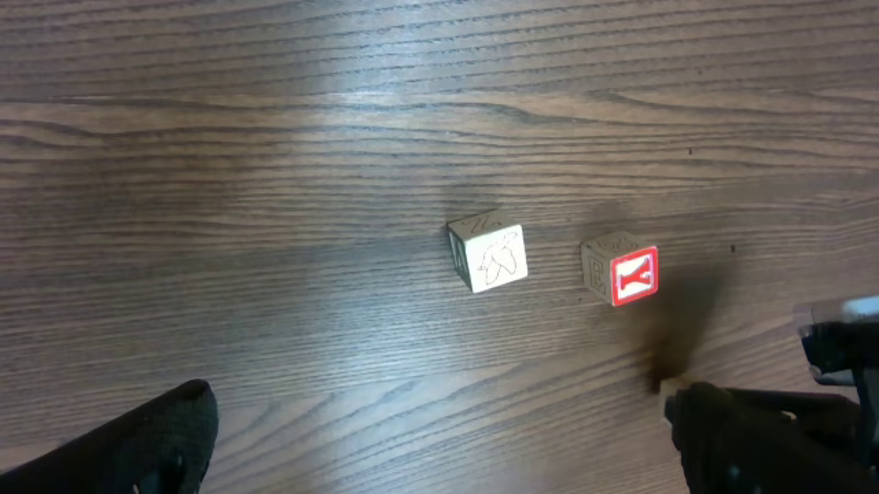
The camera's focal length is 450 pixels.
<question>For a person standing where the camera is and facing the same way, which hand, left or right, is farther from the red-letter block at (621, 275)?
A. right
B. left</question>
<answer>B.</answer>
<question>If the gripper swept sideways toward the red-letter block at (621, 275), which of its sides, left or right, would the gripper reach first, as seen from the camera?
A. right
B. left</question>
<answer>B.</answer>
